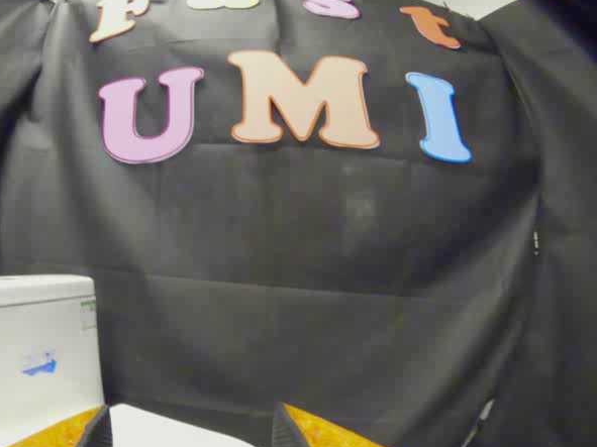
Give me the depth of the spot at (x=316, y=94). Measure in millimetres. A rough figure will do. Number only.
774

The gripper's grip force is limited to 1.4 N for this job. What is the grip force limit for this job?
1.4 N

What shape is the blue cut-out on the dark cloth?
A capital letter I

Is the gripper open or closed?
Open

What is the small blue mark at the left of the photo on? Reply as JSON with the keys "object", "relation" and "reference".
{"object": "small blue mark", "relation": "on", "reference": "white tank"}

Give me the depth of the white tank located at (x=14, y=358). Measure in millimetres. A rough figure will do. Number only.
339

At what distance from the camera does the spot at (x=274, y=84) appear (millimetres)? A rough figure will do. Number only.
768

